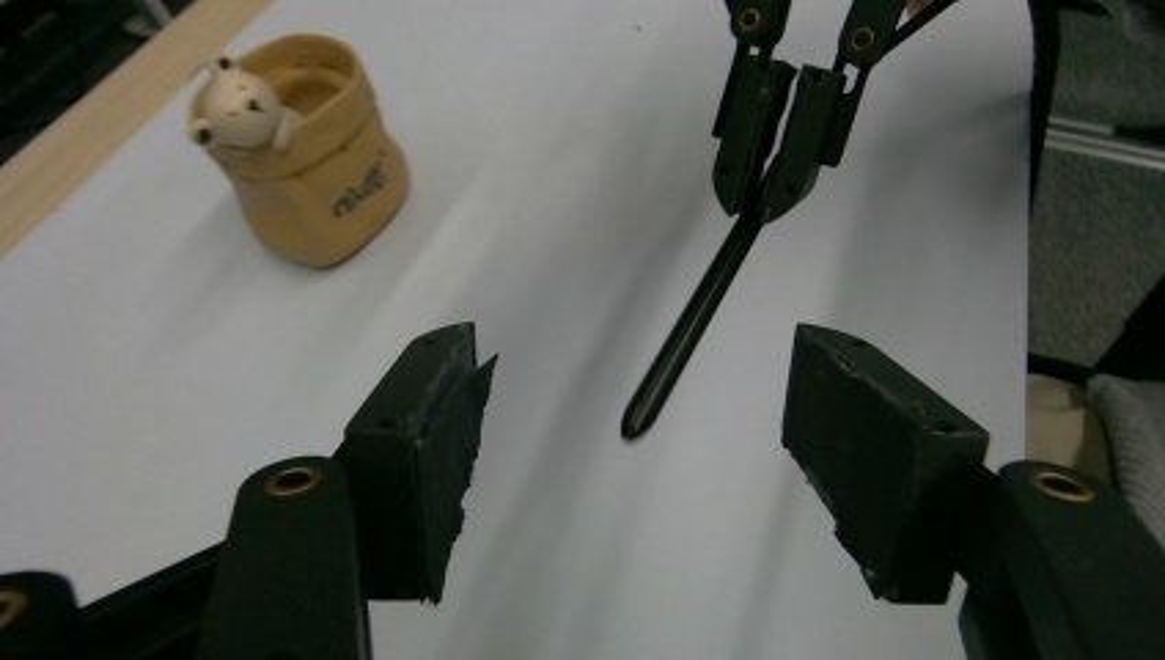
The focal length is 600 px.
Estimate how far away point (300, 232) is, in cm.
27.7
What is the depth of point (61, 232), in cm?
32.8
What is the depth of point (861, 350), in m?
0.090
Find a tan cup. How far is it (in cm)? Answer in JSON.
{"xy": [320, 171], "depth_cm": 26.2}
